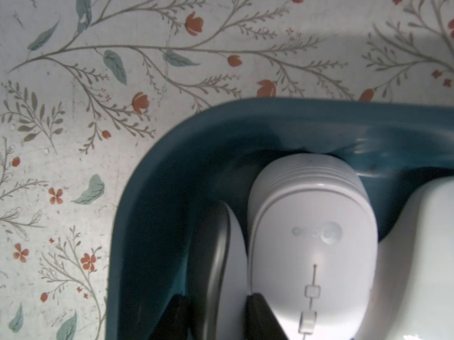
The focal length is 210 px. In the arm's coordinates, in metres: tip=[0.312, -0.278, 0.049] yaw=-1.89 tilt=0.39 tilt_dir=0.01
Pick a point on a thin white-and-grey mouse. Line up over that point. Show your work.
Thin white-and-grey mouse: at (220, 257)
Spot straight below the gripper: (214, 304)
Gap right in the image ≈ 0.004 m
Gap up in the image ≈ 0.026 m
Image right, in the arm's axes = (cos(yaw), sin(yaw)) = (cos(-1.89), sin(-1.89)) = (-0.314, -0.949)
Image up, in the arm's axes = (-sin(yaw), cos(yaw)) = (0.949, -0.314)
Move = gap right × image right + gap up × image up = 0.004 × (-0.314, -0.949) + 0.026 × (0.949, -0.314) = (0.023, -0.012) m
Goal = tip + move = (0.312, -0.278) + (0.023, -0.012) = (0.335, -0.290) m
Length of the move = √(0.023² + (-0.012)²) = 0.026 m
Lined up to begin with (within 0.02 m)? 0.026 ≥ 0.02, so no
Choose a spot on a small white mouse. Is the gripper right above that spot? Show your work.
Small white mouse: at (311, 250)
Spot straight below the gripper: (214, 304)
Gap right in the image ≈ 0.042 m
Gap up in the image ≈ 0.022 m
Image right, in the arm's axes = (cos(yaw), sin(yaw)) = (cos(-1.89), sin(-1.89)) = (-0.314, -0.949)
Image up, in the arm's axes = (-sin(yaw), cos(yaw)) = (0.949, -0.314)
Move = gap right × image right + gap up × image up = 0.042 × (-0.314, -0.949) + 0.022 × (0.949, -0.314) = (0.008, -0.047) m
Goal = tip + move = (0.312, -0.278) + (0.008, -0.047) = (0.320, -0.325) m
Length of the move = √(0.008² + (-0.047)²) = 0.048 m
Lined up (within 0.02 m)? 0.048 ≥ 0.02, so no
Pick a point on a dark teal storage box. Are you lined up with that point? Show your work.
Dark teal storage box: at (140, 198)
Spot straight below the gripper: (214, 304)
Gap right in the image ≈ -0.021 m
Gap up in the image ≈ 0.048 m
Image right, in the arm's axes = (cos(yaw), sin(yaw)) = (cos(-1.89), sin(-1.89)) = (-0.314, -0.949)
Image up, in the arm's axes = (-sin(yaw), cos(yaw)) = (0.949, -0.314)
Move = gap right × image right + gap up × image up = -0.021 × (-0.314, -0.949) + 0.048 × (0.949, -0.314) = (0.052, 0.005) m
Goal = tip + move = (0.312, -0.278) + (0.052, 0.005) = (0.364, -0.273) m
Length of the move = √(0.052² + 0.005²) = 0.052 m
Lined up (within 0.02 m)? 0.052 ≥ 0.02, so no
